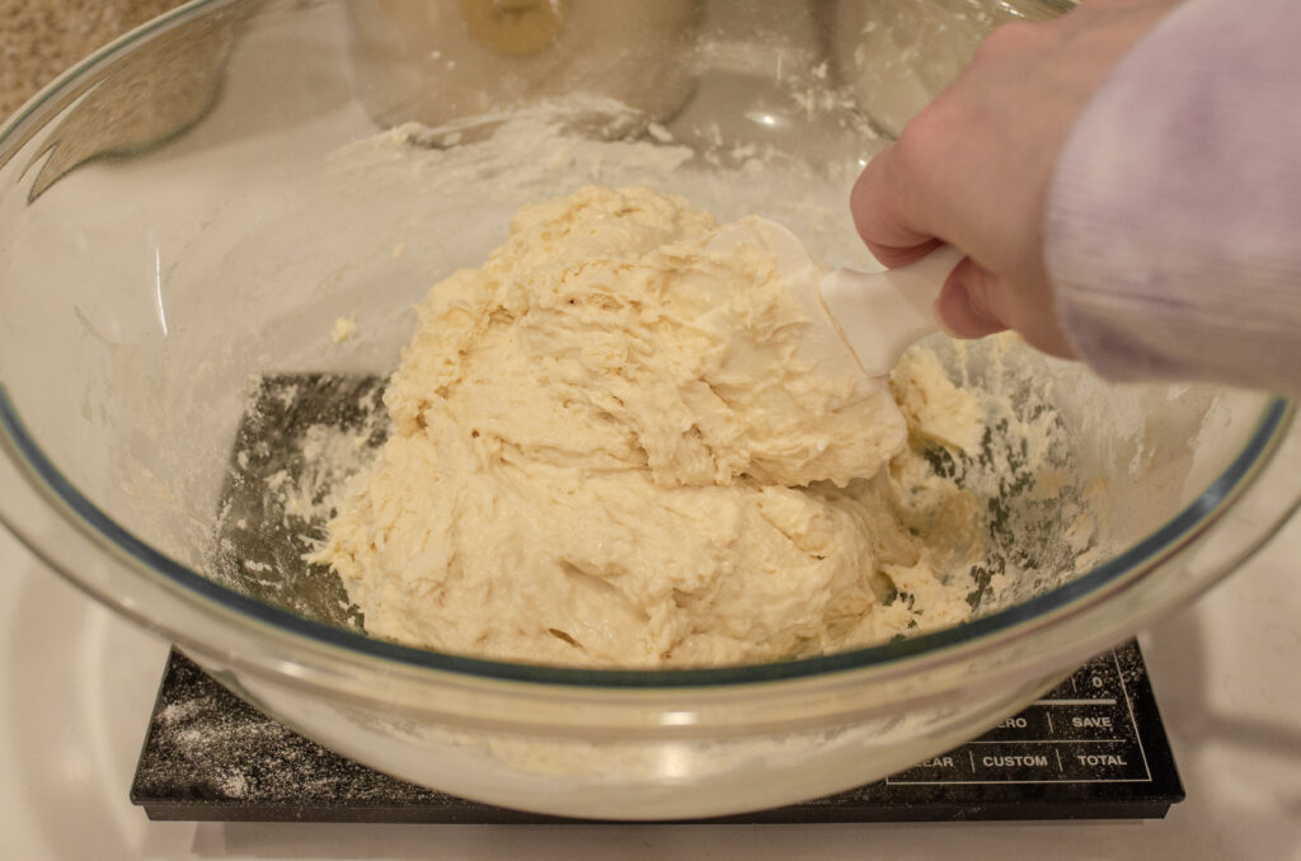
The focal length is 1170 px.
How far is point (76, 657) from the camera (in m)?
0.284
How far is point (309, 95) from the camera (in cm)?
32.8
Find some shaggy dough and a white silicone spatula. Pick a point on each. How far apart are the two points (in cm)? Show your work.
Shaggy dough: pixel (638, 459), depth ≈ 28.1 cm
White silicone spatula: pixel (865, 297), depth ≈ 25.2 cm
Difference in the image plane ≈ 6.1 cm
Depth difference = 28.1 - 25.2 = 2.9 cm
Straight-line distance = sqrt(difference in the image plane^2 + depth difference^2) = sqrt(6.1^2 + 2.9^2) = 6.8 cm
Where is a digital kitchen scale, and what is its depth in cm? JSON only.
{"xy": [311, 781], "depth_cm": 24.8}
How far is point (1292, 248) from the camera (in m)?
0.156
